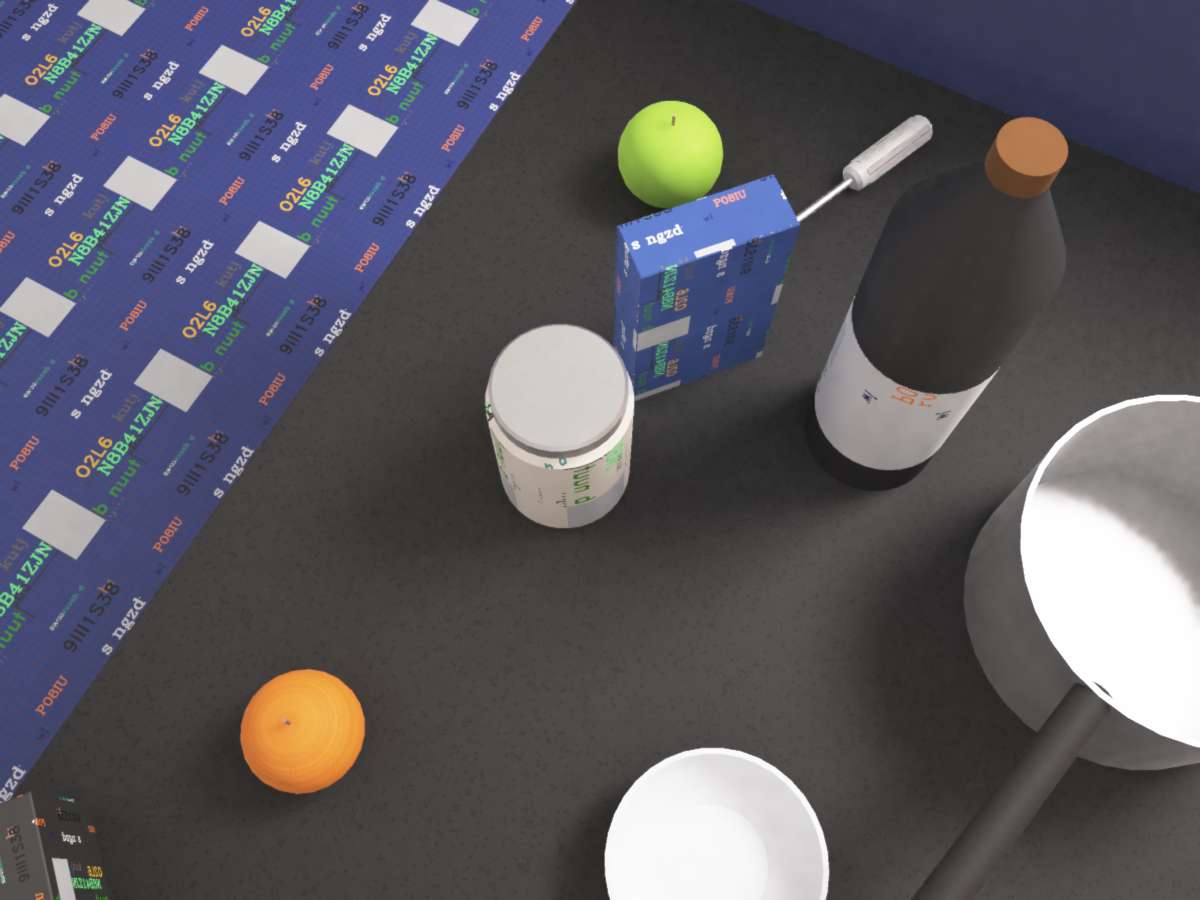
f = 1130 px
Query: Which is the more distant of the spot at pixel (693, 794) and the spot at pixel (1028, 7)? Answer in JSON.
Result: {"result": "spot at pixel (1028, 7)"}
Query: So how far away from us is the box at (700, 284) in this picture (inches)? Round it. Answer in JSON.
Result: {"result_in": 26}
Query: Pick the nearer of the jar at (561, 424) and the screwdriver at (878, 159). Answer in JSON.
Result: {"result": "jar"}
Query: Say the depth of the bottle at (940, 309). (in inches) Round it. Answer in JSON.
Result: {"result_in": 21}
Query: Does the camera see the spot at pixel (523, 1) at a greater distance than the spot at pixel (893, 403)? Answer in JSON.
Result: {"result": true}
